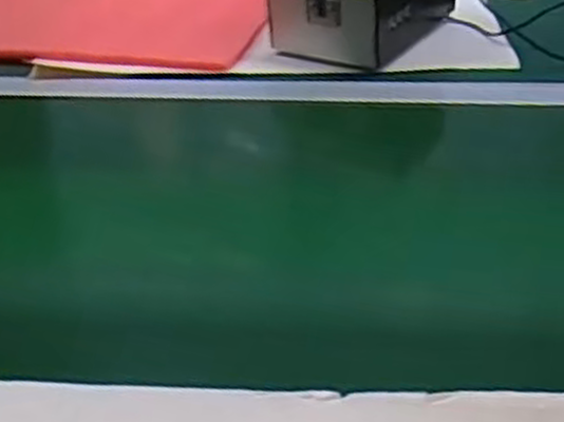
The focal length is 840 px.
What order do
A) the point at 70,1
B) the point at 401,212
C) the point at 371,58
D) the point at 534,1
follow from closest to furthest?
the point at 371,58 → the point at 534,1 → the point at 70,1 → the point at 401,212

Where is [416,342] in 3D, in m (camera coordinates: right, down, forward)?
(0.194, 0.189, 1.212)

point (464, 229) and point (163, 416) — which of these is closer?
point (163, 416)

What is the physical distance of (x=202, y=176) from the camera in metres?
1.309

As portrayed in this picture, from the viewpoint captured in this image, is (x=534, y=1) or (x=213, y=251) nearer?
(x=534, y=1)

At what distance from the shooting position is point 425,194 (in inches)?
47.95

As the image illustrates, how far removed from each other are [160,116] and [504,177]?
1.745 ft

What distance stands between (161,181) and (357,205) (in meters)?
0.316

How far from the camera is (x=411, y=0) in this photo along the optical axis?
0.823m

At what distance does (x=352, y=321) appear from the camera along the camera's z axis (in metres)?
1.228

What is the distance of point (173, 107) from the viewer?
1304mm

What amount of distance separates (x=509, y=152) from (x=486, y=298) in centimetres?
21.2

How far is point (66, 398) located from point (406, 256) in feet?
2.723

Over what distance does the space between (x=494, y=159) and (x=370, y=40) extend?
1.554 feet

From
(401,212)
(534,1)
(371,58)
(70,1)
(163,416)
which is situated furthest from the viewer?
(401,212)

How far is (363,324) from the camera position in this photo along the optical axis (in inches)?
48.26

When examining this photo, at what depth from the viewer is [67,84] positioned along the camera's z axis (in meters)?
0.869

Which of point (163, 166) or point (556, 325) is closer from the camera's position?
point (556, 325)

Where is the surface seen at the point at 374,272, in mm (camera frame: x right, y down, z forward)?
(135, 90, 1229)

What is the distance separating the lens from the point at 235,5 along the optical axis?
111.9 cm

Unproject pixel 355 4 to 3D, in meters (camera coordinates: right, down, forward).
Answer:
(0.068, -0.193, 0.778)

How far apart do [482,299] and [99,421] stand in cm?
85.8

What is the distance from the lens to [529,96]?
808mm
